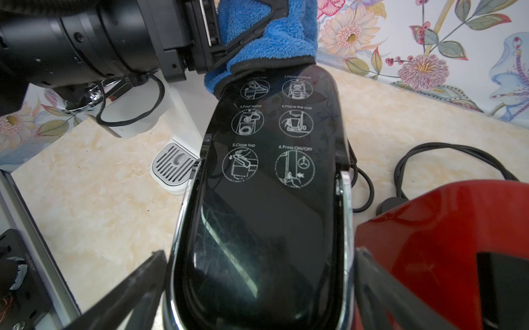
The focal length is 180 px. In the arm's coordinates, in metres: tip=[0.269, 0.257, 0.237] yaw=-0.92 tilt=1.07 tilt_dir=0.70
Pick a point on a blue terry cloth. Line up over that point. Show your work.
Blue terry cloth: at (287, 45)
Going straight down, the gripper lands at: (273, 283)
Error right in the image ≈ 0.025 m
Error up in the image ≈ 0.138 m
Image right, in the arm's axes = (cos(yaw), sin(yaw)) = (cos(-0.92), sin(-0.92)) = (0.606, -0.796)
Image up, in the arm's axes = (-sin(yaw), cos(yaw)) = (0.796, 0.606)
Move = error right × image right + error up × image up = 0.025 × (0.606, -0.796) + 0.138 × (0.796, 0.606) = (0.125, 0.064) m
New position = tip + move = (0.269, 0.257) + (0.125, 0.064) = (0.394, 0.321) m
Distance to move = √(0.125² + 0.064²) = 0.140 m
Lined up before the move (within 0.02 m)? 0.140 ≥ 0.02, so no
